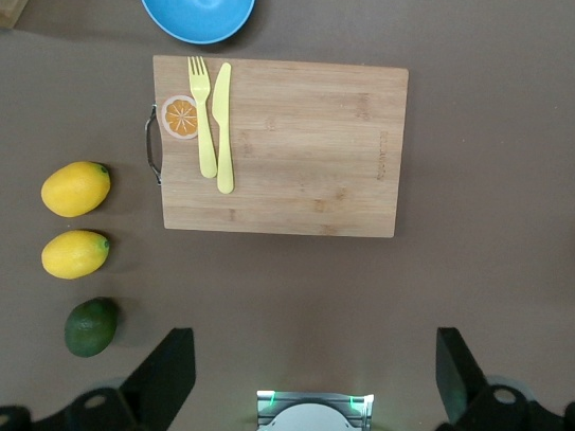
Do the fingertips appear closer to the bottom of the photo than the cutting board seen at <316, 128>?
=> Yes
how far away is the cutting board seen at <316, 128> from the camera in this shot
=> Approx. 555 mm
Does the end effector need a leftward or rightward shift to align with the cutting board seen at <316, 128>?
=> Left
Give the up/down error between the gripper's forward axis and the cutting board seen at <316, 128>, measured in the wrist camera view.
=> 99 mm up
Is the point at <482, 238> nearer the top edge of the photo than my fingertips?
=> Yes
